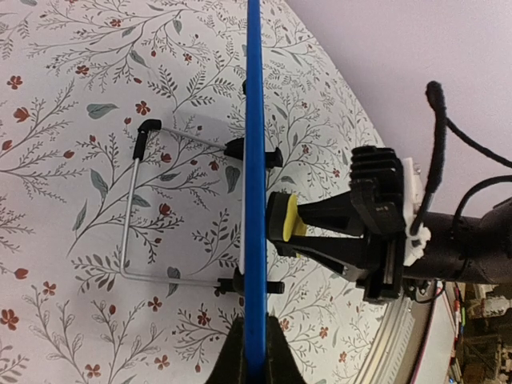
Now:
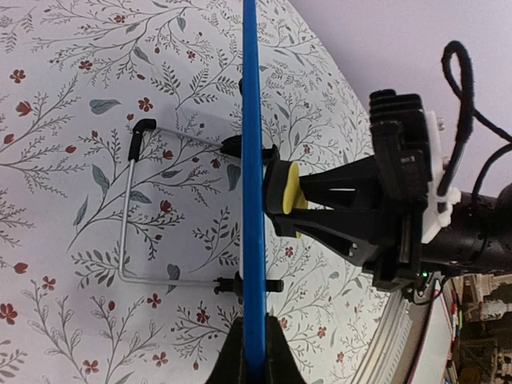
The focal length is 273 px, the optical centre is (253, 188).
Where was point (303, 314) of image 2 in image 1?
[305, 314]
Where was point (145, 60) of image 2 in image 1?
[141, 63]
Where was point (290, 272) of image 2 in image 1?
[291, 273]
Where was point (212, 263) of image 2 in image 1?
[212, 265]
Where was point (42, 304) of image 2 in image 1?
[43, 309]
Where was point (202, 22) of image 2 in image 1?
[198, 24]
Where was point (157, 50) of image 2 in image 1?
[153, 54]
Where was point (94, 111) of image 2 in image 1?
[92, 116]
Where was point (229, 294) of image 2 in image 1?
[229, 296]
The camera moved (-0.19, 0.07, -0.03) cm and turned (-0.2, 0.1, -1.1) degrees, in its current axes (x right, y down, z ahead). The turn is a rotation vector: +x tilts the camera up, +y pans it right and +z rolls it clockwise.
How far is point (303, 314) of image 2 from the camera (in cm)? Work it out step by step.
Same point in image 1: (305, 314)
Lens distortion: too large to triangulate
Estimated depth ≈ 31.0 cm
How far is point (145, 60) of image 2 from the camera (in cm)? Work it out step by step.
Same point in image 1: (141, 63)
Lens distortion: too large to triangulate
Estimated depth ≈ 27.3 cm
